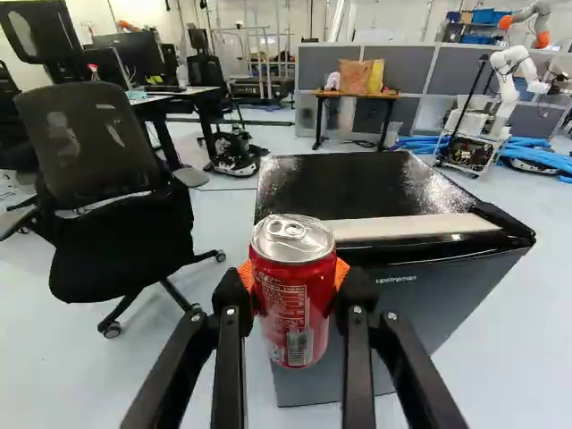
Query: Kindly provide the distance between the point at (357, 93) and the point at (441, 219). Answer in feet. Use a full sentence.
Result: The estimated distance from the point at (441, 219) to the point at (357, 93) is 8.0 feet.
Query: How distant is the point at (155, 247) from the point at (300, 97)? Answer in feet. Use a full sentence.
Result: A straight line from the point at (300, 97) to the point at (155, 247) would be 10.5 feet long.
Query: Please determine how far apart the point at (453, 403) and the point at (496, 46) are. Answer in feet. Use a full sentence.
Result: From the point at (453, 403) to the point at (496, 46) it is 12.0 feet.
Query: what depth is the point at (357, 93) at
Answer in feet. Use a full sentence.
Result: The point at (357, 93) appears at a camera distance of 7.7 feet.
Query: From the camera, how far is the point at (496, 46)? Answer in feet. Use a full sentence.
Result: The z-distance from the camera to the point at (496, 46) is 7.4 feet.
Query: The point at (155, 247) vs the point at (453, 403): is the first one nearer the camera?
Result: No.
